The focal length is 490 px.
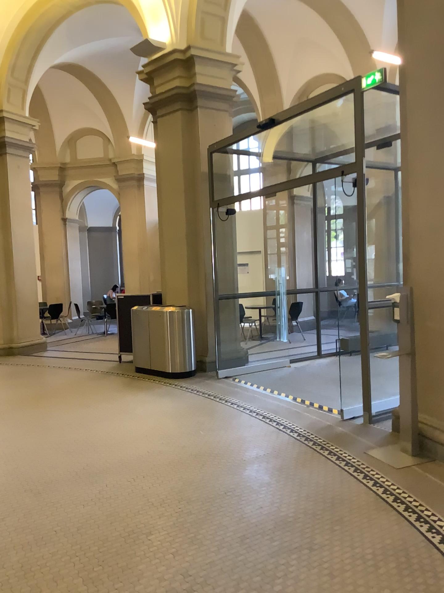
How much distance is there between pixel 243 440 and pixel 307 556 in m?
1.76

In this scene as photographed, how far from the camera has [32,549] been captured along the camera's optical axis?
2.75m

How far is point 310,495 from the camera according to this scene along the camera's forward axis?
3232mm

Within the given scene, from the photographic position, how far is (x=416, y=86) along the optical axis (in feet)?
12.8

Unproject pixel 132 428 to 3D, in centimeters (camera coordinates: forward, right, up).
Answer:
(470, -85, -132)

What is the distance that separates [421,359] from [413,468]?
803 millimetres

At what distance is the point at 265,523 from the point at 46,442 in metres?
2.36

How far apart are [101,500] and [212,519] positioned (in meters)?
0.80

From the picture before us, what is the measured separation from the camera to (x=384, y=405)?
4715 mm

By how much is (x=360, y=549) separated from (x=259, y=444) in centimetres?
163

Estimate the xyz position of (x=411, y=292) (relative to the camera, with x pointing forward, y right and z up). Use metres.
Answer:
(3.89, 1.51, -0.01)

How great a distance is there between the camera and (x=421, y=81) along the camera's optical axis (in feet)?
12.7

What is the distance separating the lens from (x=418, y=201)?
12.9 ft

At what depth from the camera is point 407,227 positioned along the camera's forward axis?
4.02m

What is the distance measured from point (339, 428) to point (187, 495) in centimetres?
176

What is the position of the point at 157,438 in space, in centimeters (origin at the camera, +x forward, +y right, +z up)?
(444, -58, -133)

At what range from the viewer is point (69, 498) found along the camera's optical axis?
3.33m

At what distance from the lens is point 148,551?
2674mm
